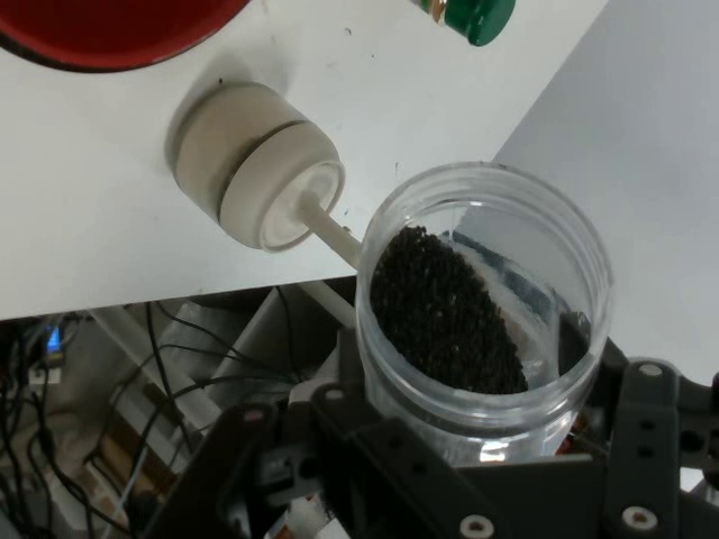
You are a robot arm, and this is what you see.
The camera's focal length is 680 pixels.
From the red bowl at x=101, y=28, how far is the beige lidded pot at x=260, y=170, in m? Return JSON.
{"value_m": 0.125}

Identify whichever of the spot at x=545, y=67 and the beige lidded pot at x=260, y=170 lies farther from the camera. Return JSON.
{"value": "spot at x=545, y=67"}

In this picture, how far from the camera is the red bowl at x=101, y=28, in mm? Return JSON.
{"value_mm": 251}

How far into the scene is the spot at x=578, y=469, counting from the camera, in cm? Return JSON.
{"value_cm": 11.5}

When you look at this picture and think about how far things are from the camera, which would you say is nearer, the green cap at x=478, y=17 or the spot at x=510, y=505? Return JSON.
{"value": "spot at x=510, y=505"}

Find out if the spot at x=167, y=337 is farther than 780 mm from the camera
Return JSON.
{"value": true}

